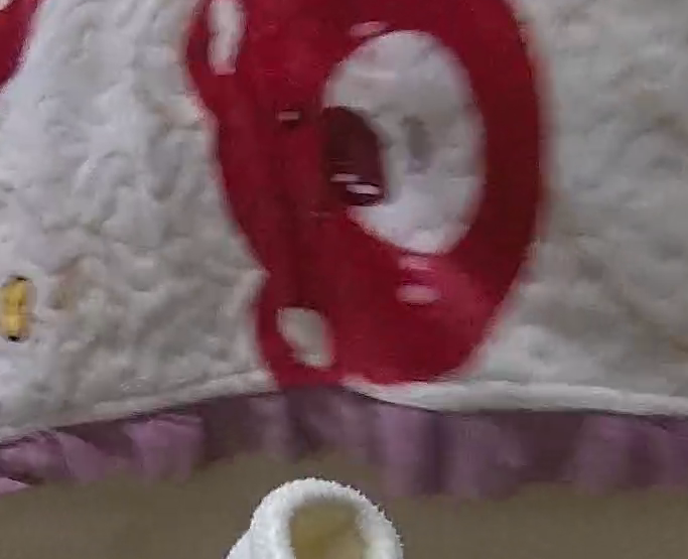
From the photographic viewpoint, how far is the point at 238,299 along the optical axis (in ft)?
1.32

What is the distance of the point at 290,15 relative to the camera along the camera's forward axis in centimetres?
35.8

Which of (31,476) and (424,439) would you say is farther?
(31,476)

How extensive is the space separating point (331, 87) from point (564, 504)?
0.803 feet

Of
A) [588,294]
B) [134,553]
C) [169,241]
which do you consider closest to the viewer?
[588,294]

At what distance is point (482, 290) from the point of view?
0.35 meters

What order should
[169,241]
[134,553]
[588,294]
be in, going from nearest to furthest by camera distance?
1. [588,294]
2. [169,241]
3. [134,553]

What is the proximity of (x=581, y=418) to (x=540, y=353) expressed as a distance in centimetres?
3.8

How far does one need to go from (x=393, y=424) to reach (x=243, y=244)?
0.404 ft

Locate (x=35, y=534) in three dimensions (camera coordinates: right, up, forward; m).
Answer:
(-0.251, -0.197, 0.548)

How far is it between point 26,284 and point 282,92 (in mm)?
205

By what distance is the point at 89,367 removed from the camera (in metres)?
0.43

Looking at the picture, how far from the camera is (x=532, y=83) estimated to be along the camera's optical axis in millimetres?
327

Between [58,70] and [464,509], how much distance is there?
0.35 m

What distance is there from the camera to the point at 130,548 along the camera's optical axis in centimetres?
51.1

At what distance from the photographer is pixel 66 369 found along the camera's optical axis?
0.44 m

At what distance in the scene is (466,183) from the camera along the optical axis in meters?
0.34

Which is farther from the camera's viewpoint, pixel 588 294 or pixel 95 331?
pixel 95 331

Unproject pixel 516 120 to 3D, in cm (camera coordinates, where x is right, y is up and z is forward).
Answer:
(7.7, 7.5, 33.3)

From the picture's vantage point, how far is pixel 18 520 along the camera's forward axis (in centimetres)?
54.8

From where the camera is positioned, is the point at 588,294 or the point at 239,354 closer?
the point at 588,294

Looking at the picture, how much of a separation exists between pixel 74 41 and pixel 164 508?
30.9 centimetres

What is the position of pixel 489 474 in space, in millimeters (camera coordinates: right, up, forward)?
(68, -89, 335)
